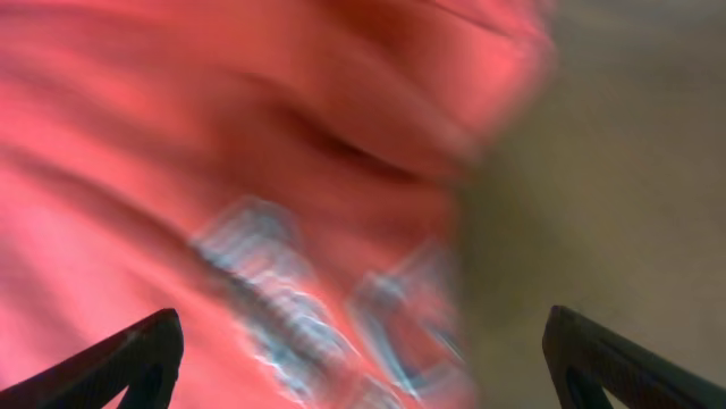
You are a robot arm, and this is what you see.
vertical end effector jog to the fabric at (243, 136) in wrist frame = 0.9 inches up
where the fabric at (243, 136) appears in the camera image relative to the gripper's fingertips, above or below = above
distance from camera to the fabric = 7.6 inches
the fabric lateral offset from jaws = 2.4 inches to the left
